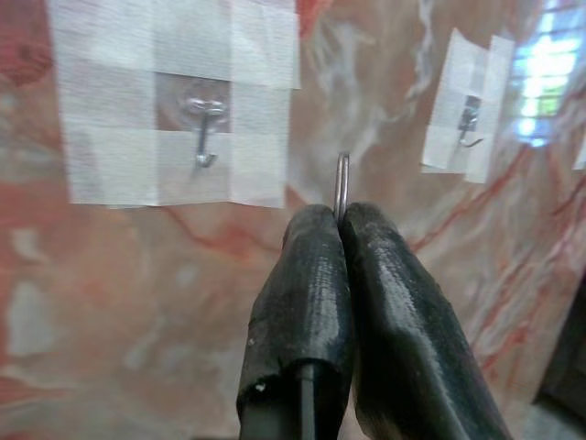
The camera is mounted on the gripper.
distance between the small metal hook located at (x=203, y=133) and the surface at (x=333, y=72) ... 8.4 centimetres
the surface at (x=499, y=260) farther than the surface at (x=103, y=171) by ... 28.0 centimetres
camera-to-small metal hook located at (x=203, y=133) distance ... 17.3 centimetres
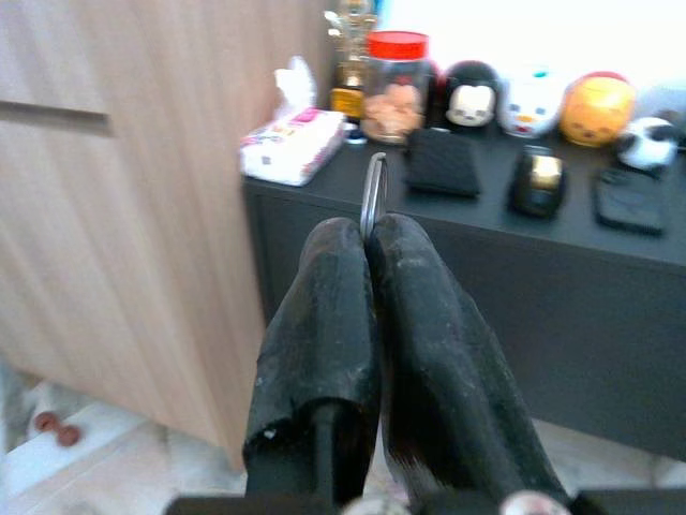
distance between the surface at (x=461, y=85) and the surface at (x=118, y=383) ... 82.5 centimetres
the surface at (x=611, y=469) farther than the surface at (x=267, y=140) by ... 25.8 centimetres
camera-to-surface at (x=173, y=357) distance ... 65.7 centimetres
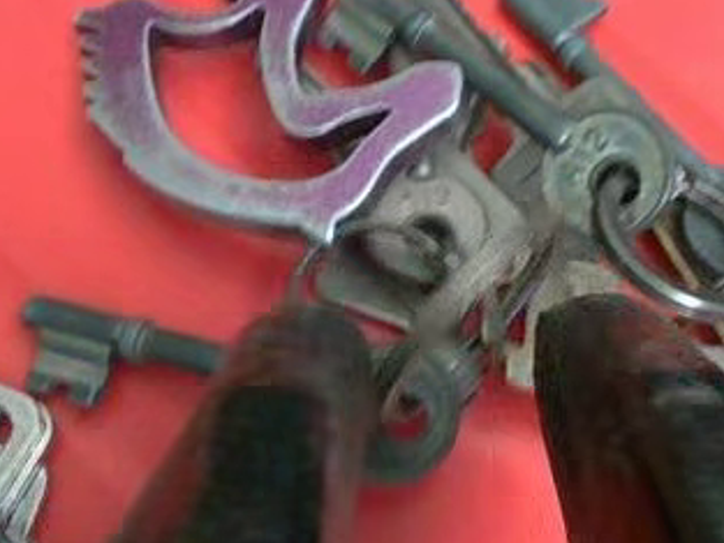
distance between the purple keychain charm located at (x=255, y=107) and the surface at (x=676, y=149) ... 6.4 centimetres
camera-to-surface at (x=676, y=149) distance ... 13.6 centimetres
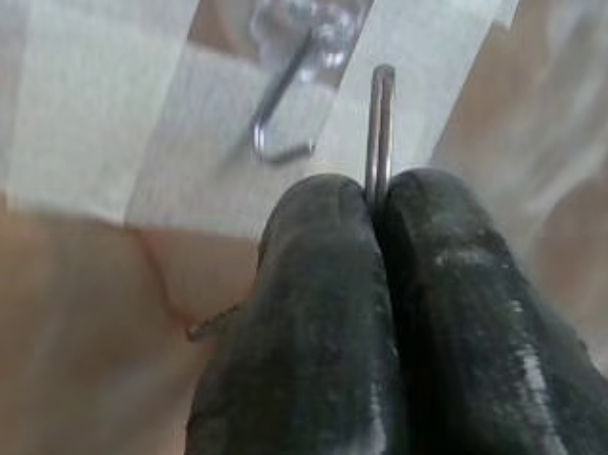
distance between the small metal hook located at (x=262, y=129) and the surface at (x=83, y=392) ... 6.4 centimetres
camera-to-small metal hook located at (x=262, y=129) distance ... 14.5 centimetres
